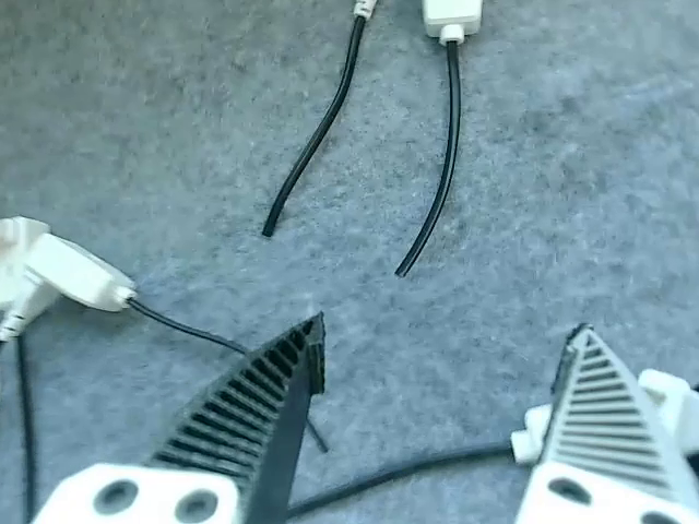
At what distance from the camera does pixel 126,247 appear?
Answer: The depth is 27.4 cm.
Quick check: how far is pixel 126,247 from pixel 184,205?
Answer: Just about 4.0 cm.
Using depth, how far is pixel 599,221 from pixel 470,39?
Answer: The distance is about 11.1 cm.
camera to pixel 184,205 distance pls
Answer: I'd estimate 27.1 cm.
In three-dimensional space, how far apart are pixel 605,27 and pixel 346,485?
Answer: About 24.7 cm, straight-line.
